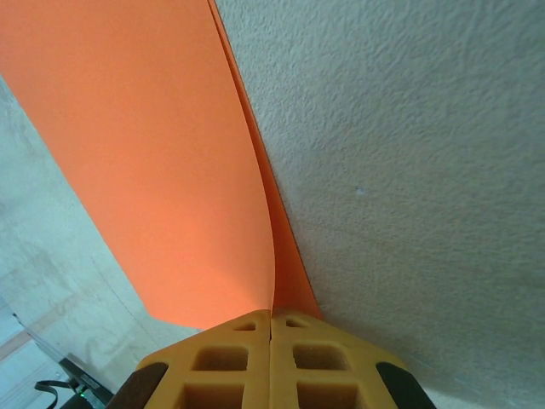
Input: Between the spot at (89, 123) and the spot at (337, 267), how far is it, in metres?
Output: 0.088 m.
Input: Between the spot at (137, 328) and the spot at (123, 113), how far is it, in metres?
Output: 0.144 m.
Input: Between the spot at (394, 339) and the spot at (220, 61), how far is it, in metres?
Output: 0.071 m.
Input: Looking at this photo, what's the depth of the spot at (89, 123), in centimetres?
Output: 10.6 cm.
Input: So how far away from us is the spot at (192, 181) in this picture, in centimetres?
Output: 8.9 cm.
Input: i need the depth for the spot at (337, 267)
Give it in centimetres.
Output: 7.5 cm.
